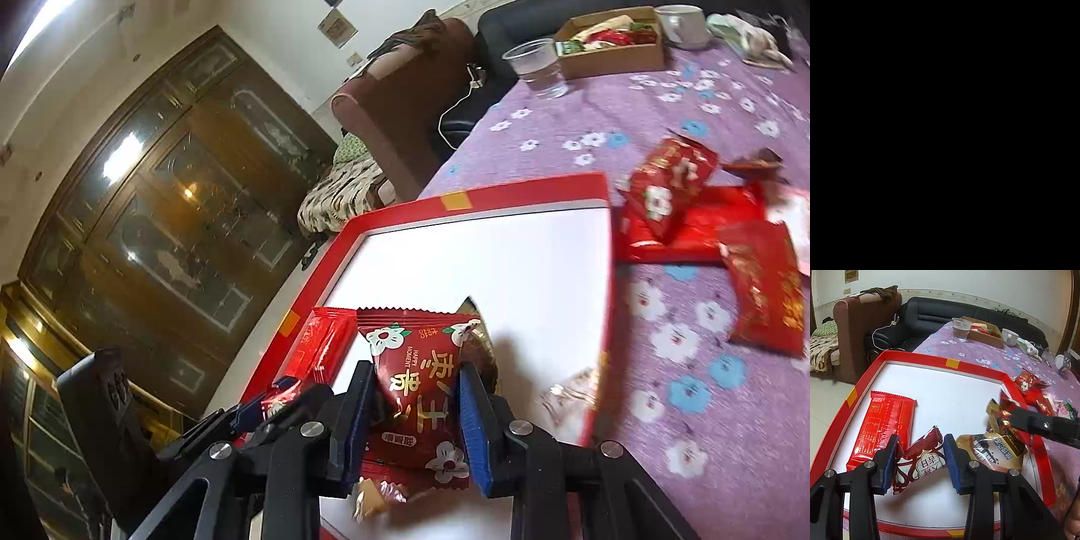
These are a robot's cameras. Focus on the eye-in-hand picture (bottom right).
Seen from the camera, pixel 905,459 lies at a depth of 9.9 centimeters.
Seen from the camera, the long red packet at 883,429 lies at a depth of 12.9 centimeters.
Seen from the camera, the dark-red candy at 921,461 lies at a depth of 10.2 centimeters.
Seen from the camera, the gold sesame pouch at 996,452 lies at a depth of 11.2 centimeters.
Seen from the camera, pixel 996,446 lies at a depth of 11.6 centimeters.
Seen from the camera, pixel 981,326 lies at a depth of 61.1 centimeters.
